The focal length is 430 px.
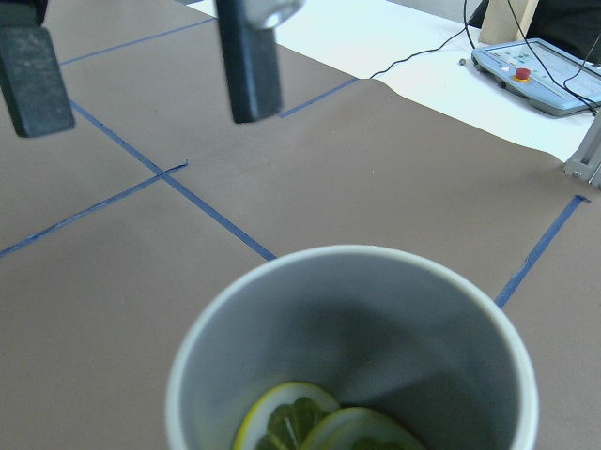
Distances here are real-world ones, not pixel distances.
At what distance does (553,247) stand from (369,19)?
1.005 m

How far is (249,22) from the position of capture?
0.322 ft

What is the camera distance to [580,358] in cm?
38.4

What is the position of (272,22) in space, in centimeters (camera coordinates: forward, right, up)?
(10.1, -0.7, 4.7)

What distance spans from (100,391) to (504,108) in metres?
0.893

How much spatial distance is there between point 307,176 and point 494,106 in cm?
55.8

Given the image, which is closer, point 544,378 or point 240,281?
point 240,281

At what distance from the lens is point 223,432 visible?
0.336 ft

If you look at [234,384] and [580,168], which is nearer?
[234,384]

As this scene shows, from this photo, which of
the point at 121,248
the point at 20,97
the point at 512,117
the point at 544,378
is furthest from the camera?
the point at 512,117

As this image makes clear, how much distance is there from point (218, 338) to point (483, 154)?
1.928 ft

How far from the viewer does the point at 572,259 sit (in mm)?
469

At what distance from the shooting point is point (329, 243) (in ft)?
1.566

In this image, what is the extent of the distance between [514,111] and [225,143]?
62.9 centimetres

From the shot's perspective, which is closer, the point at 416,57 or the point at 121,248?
the point at 121,248

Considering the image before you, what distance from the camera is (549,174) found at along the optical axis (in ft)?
1.888

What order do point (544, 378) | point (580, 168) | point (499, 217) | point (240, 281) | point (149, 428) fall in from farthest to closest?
point (580, 168) → point (499, 217) → point (544, 378) → point (149, 428) → point (240, 281)

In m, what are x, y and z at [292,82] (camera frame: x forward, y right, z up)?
(0.751, -0.016, 0.245)

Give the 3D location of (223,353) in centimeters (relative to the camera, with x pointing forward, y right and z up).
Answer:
(10.4, -1.9, -3.1)

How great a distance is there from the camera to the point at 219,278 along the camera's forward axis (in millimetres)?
437

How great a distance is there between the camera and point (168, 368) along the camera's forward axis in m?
0.367

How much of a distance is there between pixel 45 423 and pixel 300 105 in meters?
0.535

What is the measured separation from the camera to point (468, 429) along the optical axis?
114mm
